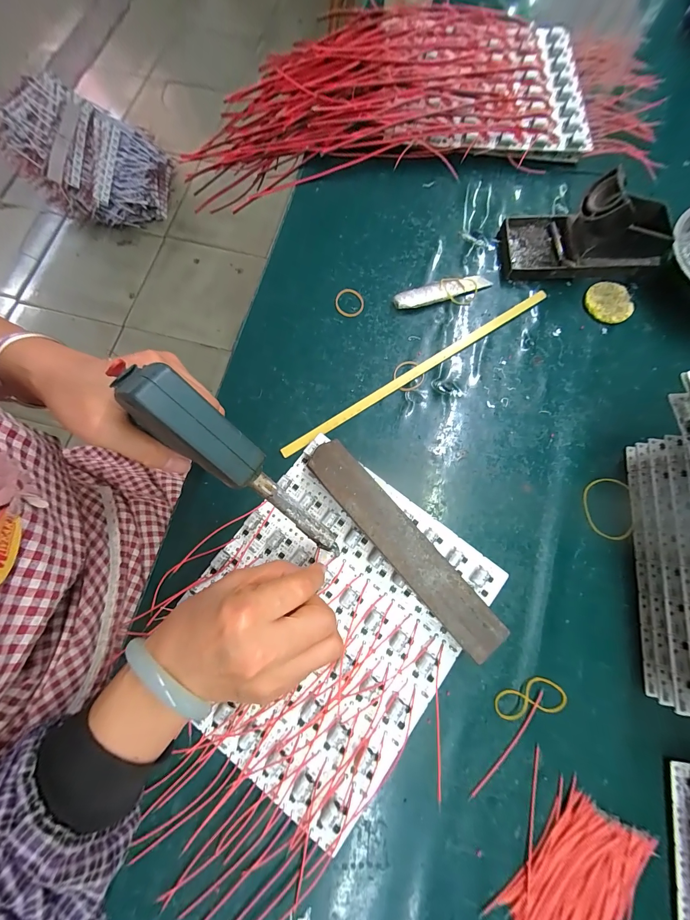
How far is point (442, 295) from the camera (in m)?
0.33
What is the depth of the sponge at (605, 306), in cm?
33.4
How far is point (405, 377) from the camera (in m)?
0.31
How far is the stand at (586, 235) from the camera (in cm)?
31.8
